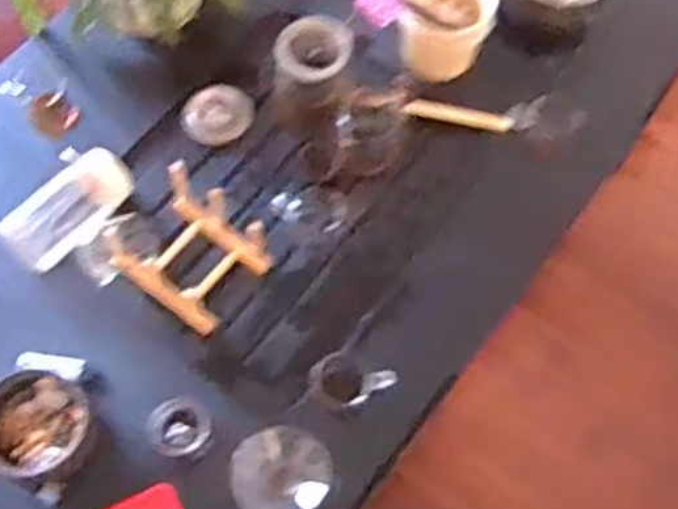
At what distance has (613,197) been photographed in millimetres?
2078

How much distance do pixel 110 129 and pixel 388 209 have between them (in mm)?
389

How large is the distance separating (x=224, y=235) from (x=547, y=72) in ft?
1.621

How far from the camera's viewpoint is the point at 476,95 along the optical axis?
1.142m

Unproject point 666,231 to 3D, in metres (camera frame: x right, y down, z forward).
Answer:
(0.796, -0.054, 2.026)

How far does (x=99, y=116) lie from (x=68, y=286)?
264mm

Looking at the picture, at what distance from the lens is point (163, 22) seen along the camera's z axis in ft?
3.512

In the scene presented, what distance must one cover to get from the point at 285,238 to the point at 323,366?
0.183m

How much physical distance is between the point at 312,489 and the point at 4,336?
0.390 metres

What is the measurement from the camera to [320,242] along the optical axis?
1.024 metres

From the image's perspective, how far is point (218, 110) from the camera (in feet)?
3.584

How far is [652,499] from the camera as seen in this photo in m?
1.821

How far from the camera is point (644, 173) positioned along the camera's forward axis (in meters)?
2.047

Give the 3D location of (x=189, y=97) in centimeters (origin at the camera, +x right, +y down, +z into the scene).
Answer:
(-18.8, -19.8, 109.7)

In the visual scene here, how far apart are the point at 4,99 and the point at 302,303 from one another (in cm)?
45.6

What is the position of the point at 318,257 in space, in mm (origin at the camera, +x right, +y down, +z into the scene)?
(-23, 5, 1020)

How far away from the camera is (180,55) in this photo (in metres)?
1.142

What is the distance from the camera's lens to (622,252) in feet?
6.755
